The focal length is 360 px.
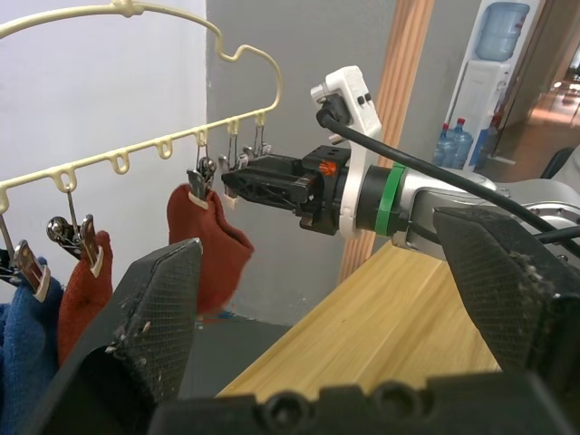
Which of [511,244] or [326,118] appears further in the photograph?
[326,118]

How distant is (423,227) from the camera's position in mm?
241

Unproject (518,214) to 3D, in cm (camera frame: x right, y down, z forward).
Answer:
(11.8, 0.0, 18.7)

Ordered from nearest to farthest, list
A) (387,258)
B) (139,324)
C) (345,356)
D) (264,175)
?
(139,324), (264,175), (345,356), (387,258)

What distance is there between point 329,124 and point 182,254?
0.480 ft

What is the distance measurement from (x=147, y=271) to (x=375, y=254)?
556 mm

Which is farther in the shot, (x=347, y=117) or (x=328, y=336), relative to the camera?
(x=328, y=336)

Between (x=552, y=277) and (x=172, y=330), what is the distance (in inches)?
3.04

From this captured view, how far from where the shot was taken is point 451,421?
4.7 cm

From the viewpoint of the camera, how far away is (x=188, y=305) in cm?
9.3

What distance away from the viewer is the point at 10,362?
0.175m

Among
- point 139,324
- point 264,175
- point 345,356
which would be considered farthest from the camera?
point 345,356

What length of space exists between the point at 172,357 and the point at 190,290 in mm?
22

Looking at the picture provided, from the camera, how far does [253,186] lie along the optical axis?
0.278 meters

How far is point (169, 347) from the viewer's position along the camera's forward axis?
0.077 meters

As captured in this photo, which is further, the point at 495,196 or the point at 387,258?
the point at 387,258

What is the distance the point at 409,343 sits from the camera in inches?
17.61

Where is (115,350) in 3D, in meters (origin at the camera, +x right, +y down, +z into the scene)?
(-0.031, 0.024, 0.062)

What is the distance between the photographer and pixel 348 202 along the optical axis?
0.819ft

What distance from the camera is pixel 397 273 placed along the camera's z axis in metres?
0.568

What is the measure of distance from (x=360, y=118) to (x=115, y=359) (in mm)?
200

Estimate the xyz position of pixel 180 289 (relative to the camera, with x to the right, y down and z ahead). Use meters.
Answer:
(-0.028, 0.018, 0.089)
